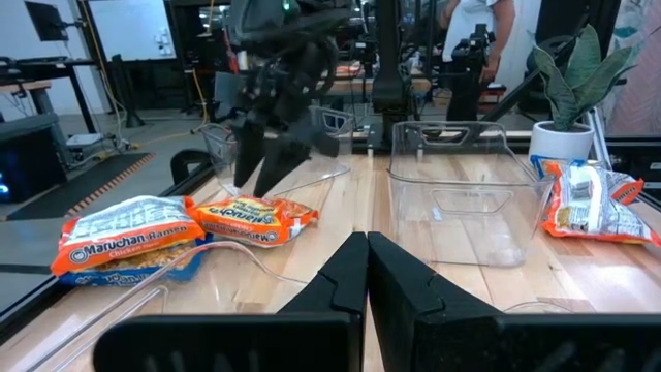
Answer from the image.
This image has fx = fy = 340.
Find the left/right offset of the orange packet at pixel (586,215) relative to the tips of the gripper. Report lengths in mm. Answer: 300 millimetres to the right
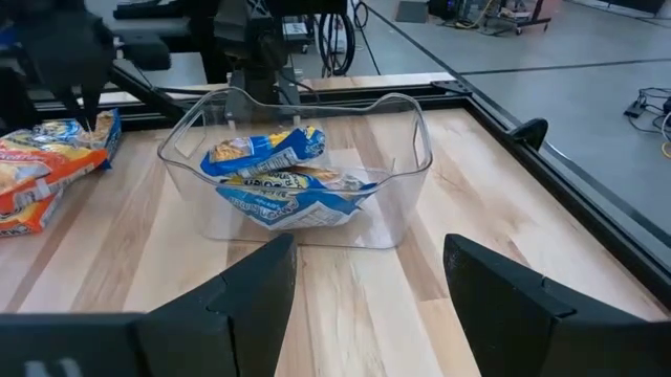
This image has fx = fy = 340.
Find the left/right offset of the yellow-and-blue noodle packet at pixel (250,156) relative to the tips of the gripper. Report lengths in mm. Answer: 104 millimetres to the left
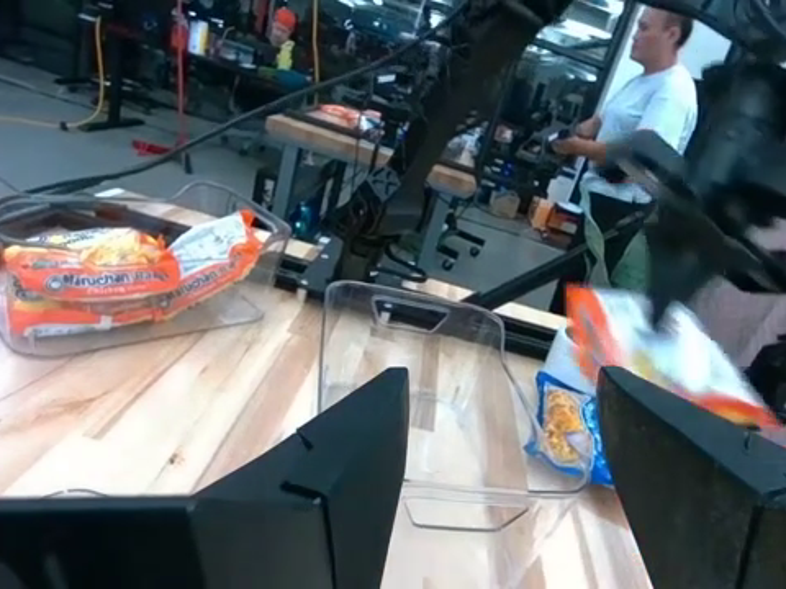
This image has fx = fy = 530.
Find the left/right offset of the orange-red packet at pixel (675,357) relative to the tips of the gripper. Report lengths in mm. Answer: 135 millimetres to the right
